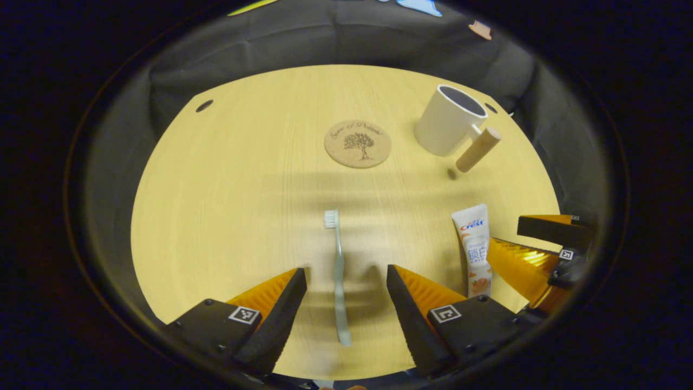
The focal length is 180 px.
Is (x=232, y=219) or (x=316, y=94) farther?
(x=316, y=94)

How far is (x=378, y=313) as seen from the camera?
153 mm

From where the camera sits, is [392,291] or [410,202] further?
[410,202]

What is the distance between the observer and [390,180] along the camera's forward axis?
214 millimetres

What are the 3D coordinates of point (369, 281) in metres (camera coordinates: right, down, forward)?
(0.025, 0.099, 0.167)

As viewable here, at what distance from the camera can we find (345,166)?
21.7 cm

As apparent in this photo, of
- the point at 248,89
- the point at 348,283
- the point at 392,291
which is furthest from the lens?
the point at 248,89

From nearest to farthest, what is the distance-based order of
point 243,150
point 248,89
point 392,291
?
point 392,291, point 243,150, point 248,89

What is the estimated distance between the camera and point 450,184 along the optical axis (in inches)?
8.62

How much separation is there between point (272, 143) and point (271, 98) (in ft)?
0.527

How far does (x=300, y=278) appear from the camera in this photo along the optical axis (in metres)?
0.133

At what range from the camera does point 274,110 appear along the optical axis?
258 millimetres

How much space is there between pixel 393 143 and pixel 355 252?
18.0 centimetres

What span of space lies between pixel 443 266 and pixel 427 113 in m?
0.234

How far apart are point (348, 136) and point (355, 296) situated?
234 mm

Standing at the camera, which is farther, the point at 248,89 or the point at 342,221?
the point at 248,89

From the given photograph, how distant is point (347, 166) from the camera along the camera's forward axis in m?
0.216

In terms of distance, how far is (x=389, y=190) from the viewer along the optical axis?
0.208 m

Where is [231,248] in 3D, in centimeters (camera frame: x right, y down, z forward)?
(-13.7, 6.4, 16.7)

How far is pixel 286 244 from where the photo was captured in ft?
0.578

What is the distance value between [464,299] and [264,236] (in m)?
0.201

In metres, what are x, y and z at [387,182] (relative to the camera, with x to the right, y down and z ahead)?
(0.052, -0.027, 0.212)

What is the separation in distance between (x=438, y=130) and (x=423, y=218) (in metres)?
0.141
